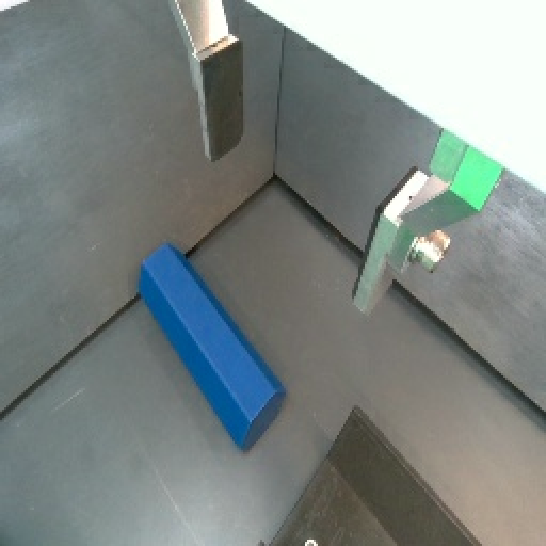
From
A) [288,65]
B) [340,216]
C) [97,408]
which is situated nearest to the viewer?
[97,408]

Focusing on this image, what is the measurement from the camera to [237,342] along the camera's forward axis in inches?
10.39

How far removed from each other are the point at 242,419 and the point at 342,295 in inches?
5.87

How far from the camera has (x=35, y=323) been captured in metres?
0.286

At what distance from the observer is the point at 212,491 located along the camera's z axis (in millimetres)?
257

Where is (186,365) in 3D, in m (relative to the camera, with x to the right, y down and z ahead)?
(-0.067, 0.057, 0.279)

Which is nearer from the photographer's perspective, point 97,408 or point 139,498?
point 139,498

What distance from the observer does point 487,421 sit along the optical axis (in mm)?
280

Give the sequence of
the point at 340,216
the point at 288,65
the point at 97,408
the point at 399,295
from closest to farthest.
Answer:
the point at 97,408
the point at 399,295
the point at 340,216
the point at 288,65

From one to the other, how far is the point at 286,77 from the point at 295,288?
0.645ft

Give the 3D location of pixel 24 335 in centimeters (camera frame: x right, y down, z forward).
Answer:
(-20.7, 3.9, 28.3)

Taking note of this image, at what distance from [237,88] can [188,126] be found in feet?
0.684

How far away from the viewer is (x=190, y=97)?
13.67 inches

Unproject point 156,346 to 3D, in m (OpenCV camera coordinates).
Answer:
(-0.103, 0.050, 0.312)

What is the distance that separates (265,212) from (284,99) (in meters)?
0.107

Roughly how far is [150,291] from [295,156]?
0.204m

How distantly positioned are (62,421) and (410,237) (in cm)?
29.7

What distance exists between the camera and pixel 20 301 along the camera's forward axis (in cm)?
28.0

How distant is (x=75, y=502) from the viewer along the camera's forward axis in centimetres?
25.3

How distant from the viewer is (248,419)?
0.781ft

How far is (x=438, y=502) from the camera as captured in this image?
8.62 inches

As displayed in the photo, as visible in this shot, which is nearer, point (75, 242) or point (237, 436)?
point (237, 436)

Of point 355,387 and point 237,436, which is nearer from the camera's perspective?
point 237,436
